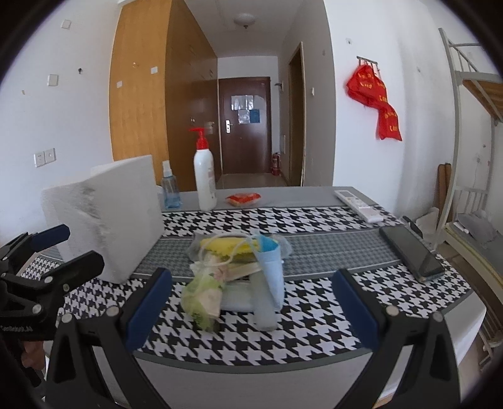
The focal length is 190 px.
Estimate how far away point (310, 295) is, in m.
0.22
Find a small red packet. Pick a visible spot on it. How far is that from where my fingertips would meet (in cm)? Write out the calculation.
Where the fingertips would meet: at (253, 267), depth ≈ 12.9 cm
Small red packet: at (241, 199), depth ≈ 46.9 cm
Ahead = object depth - fingertip depth = 46.9 - 12.9 = 34.0 cm
Right of the fingertips ≈ -2.6 cm
Down from the fingertips ≈ -7.2 cm
Distance = √(ahead² + right² + down²) = √(34.0² + (-2.6)² + (-7.2)²) = 34.9 cm
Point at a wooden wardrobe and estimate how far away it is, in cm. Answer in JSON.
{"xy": [154, 109], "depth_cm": 121.4}
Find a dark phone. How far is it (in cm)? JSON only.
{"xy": [414, 256], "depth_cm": 23.6}
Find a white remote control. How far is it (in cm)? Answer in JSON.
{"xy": [365, 212], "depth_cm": 38.6}
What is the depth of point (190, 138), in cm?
188.9
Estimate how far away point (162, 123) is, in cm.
126.9
